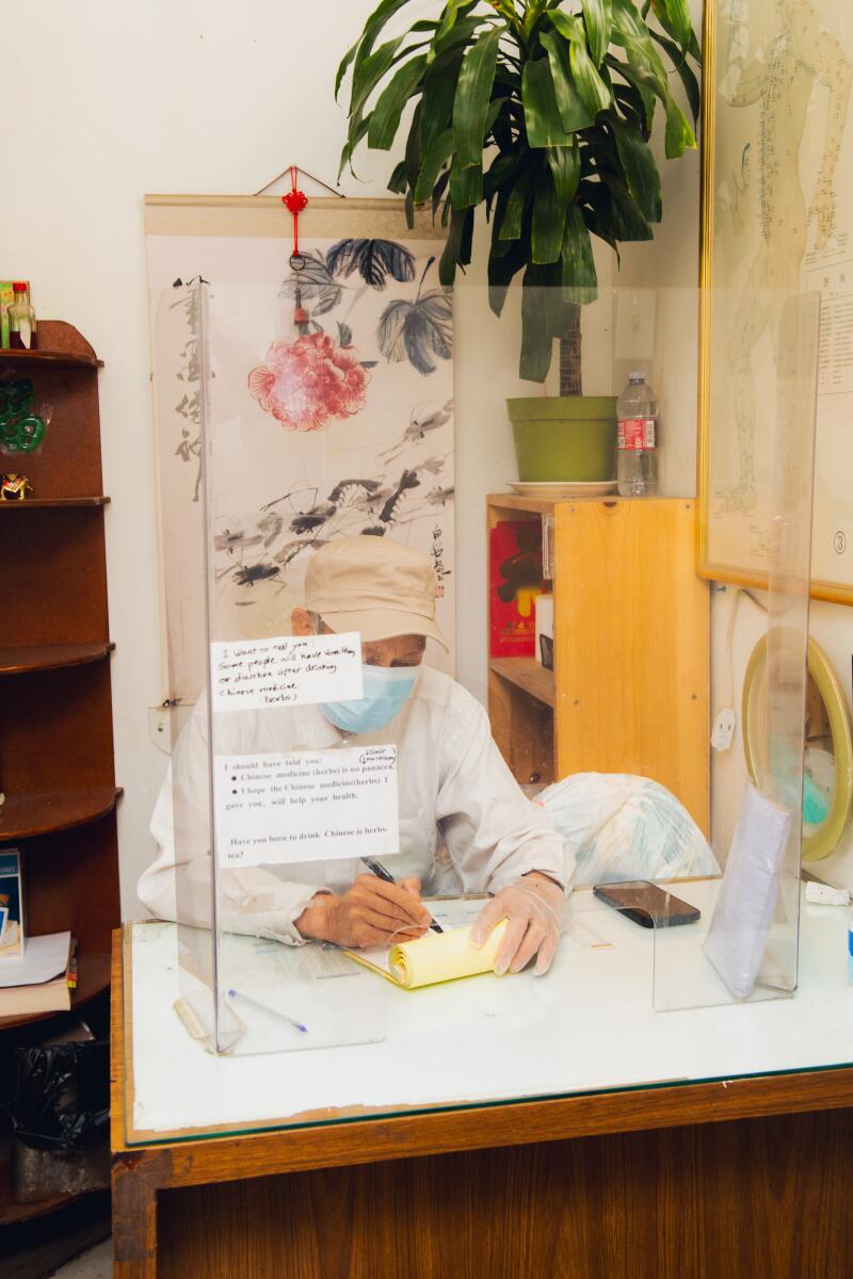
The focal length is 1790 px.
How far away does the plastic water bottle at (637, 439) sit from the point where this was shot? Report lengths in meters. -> 3.19 m
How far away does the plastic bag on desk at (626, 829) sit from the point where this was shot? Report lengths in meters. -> 3.22 m
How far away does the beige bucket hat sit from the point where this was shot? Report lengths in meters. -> 2.86 m
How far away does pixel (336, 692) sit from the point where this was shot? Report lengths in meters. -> 2.84 m
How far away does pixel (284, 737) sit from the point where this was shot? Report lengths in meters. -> 2.84 m
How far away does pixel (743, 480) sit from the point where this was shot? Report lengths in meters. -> 3.19 m
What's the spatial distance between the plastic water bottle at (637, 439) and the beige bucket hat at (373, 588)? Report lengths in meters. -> 0.63 m
